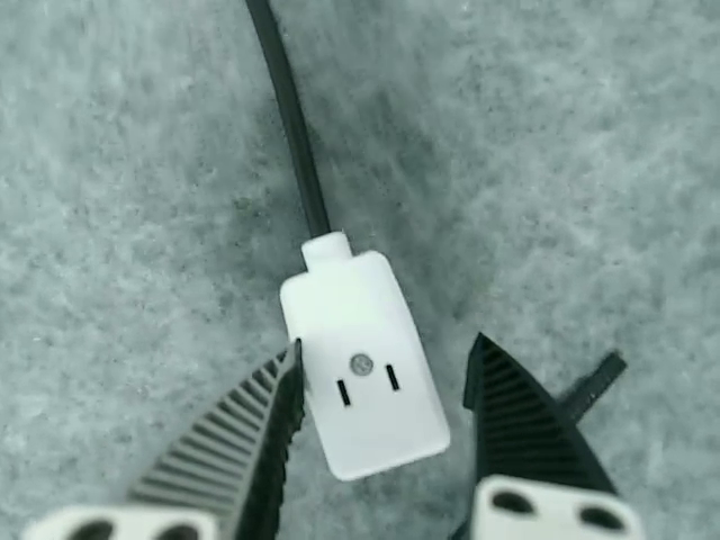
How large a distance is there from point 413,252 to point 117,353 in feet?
0.283

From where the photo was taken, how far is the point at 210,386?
0.468 feet

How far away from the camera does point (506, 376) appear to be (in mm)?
107

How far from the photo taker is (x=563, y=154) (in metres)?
0.134

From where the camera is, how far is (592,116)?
132 millimetres

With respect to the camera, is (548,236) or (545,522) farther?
(548,236)

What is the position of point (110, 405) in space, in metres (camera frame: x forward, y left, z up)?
(0.143, 0.069, -0.038)

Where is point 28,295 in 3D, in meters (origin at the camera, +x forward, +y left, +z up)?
(0.139, 0.090, -0.007)

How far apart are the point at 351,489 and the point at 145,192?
10.0 centimetres

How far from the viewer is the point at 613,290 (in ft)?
0.453

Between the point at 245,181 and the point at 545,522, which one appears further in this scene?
the point at 245,181

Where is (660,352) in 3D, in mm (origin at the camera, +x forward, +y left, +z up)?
(140, -83, -23)

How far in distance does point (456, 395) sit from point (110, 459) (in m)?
0.100

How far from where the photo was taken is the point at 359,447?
120 millimetres

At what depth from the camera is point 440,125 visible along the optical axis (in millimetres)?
133

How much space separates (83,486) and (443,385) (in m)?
0.107

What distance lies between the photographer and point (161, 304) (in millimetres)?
140

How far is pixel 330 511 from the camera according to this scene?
14.7cm

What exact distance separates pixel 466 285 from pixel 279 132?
6.4 centimetres

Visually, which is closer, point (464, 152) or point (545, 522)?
point (545, 522)

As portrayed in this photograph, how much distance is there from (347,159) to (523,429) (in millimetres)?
79

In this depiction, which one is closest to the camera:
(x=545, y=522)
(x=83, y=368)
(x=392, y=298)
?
(x=545, y=522)

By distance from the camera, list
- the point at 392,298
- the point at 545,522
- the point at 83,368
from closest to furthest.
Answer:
1. the point at 545,522
2. the point at 392,298
3. the point at 83,368
